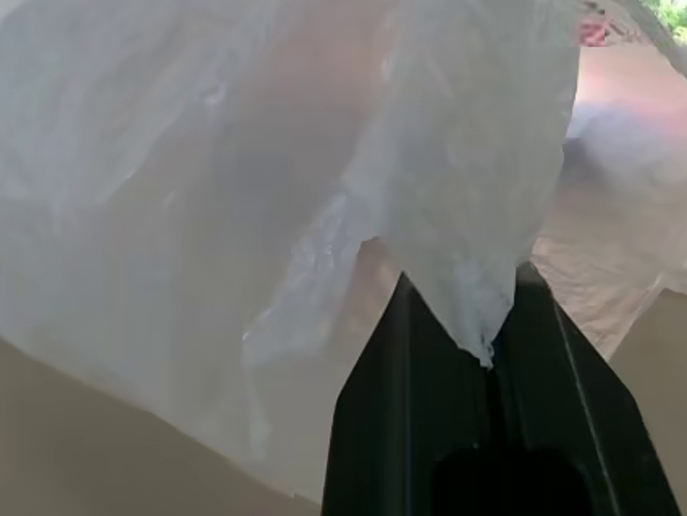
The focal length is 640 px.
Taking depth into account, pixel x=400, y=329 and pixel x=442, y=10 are 4.8 cm apart.
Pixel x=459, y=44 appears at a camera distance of 8.5 cm.
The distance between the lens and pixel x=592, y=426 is 6.0 cm.
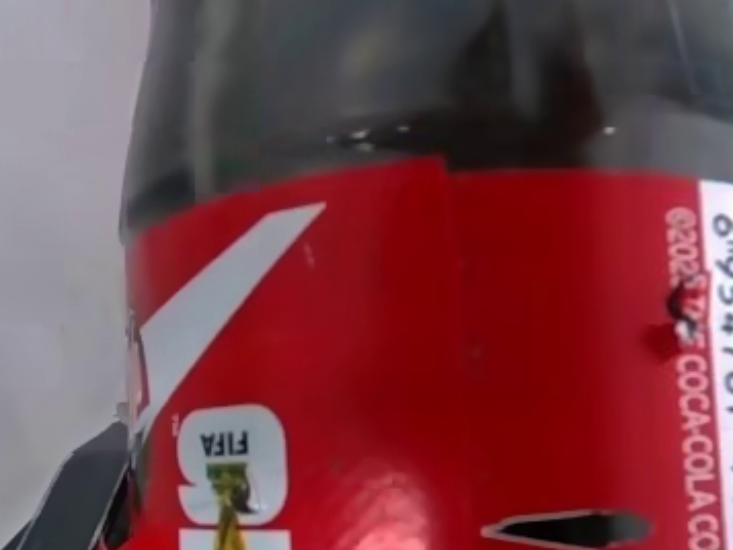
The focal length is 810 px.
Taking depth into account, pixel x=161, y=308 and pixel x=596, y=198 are 3.3 cm apart.
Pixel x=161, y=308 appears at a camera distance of 6.3 cm.
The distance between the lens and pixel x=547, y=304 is 5.4 cm.
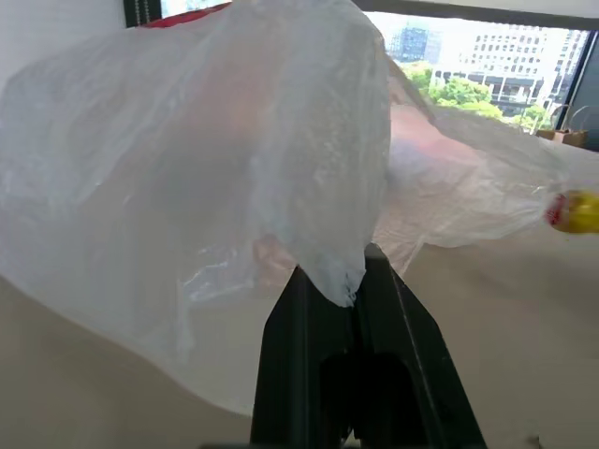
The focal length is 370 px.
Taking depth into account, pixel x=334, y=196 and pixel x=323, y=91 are 3.0 cm apart.
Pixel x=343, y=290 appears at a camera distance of 6.9 cm.
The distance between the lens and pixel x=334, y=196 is 7.6 cm.
